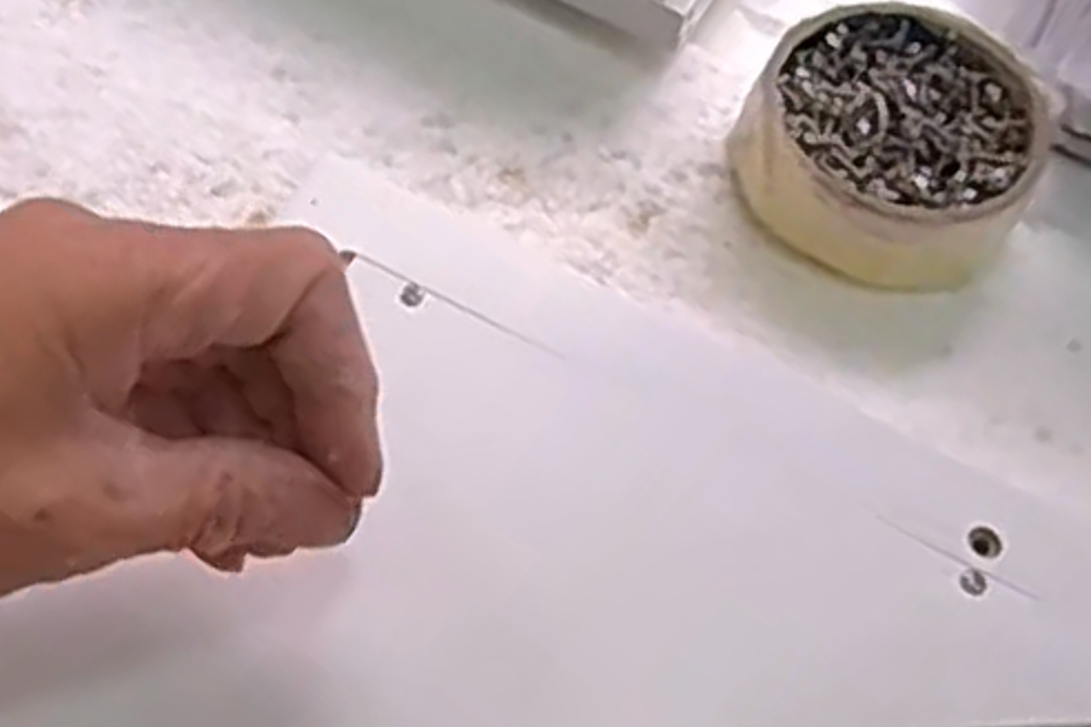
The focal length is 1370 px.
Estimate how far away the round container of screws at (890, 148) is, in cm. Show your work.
Edges: (727, 148), (1051, 148)
True size ≈ 9.9 cm
Size in the image = 1051 - 727 = 324 px
Distance from the camera = focal length × true size / size in the image = 1370 × 9.9 / 324 = 41.9 cm
